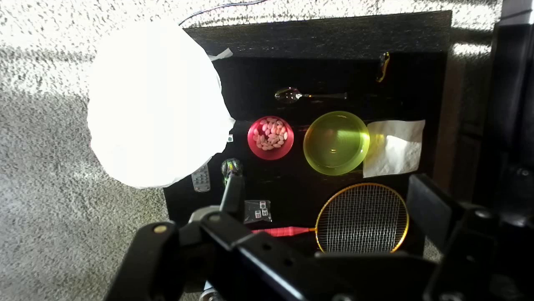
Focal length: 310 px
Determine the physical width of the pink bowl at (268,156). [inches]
Approximately 5 inches.

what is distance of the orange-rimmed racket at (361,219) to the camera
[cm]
Approximately 95 centimeters.

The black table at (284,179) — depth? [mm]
Approximately 892 millimeters.

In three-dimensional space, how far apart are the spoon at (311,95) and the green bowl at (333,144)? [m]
Approximately 0.15 meters.

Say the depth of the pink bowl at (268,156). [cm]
Approximately 84 centimeters.

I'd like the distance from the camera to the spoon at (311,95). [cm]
Approximately 81 centimeters.

